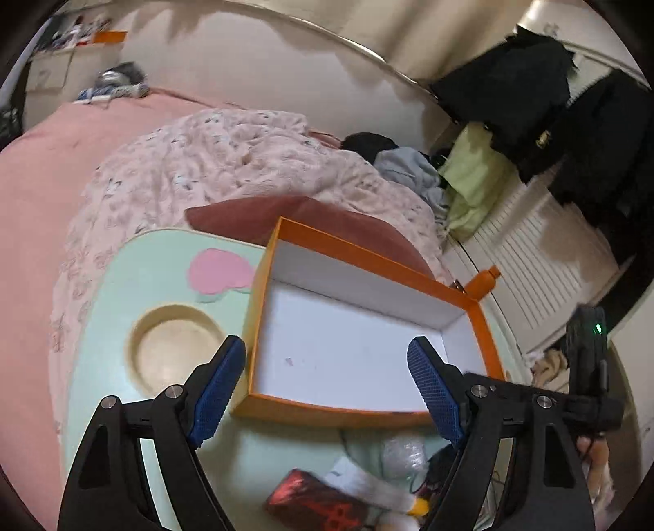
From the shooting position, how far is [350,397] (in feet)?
0.599

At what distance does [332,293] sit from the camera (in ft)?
0.777

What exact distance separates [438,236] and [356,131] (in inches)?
27.18

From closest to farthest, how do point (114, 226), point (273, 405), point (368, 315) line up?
point (273, 405) → point (368, 315) → point (114, 226)

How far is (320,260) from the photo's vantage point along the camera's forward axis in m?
0.210

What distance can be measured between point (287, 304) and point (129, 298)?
131 millimetres

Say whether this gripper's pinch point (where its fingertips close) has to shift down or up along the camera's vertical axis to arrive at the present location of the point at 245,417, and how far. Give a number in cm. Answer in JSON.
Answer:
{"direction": "down", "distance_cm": 5.6}

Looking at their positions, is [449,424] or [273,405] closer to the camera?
[449,424]

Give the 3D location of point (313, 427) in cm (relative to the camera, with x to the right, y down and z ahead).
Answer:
(-0.9, 10.6, 15.1)

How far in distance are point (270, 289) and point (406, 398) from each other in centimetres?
16.0

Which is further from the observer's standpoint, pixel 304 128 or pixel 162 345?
pixel 304 128

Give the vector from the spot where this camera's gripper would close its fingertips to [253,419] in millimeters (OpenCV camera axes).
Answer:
(-46, 58, 7)

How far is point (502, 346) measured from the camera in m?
0.689

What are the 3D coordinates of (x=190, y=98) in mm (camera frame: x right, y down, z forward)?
(-654, -853, 859)

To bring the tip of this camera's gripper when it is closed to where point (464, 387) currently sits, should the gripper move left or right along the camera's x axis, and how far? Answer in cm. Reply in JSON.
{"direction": "right", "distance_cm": 4.8}

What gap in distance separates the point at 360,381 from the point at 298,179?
0.367 meters

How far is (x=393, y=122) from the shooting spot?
113.2 centimetres

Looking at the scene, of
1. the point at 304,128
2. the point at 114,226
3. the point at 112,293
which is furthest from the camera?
the point at 304,128

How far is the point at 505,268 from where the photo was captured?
0.758m

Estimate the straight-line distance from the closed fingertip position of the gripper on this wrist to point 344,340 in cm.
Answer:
9.0

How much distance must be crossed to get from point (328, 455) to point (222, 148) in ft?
2.359

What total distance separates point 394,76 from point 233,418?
4.629ft

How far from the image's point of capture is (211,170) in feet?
1.698

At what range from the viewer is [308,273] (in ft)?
0.719

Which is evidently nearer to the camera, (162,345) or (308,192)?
(162,345)

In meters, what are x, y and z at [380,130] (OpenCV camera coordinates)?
(0.293, -0.771, 1.165)

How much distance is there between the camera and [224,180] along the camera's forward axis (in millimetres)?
508
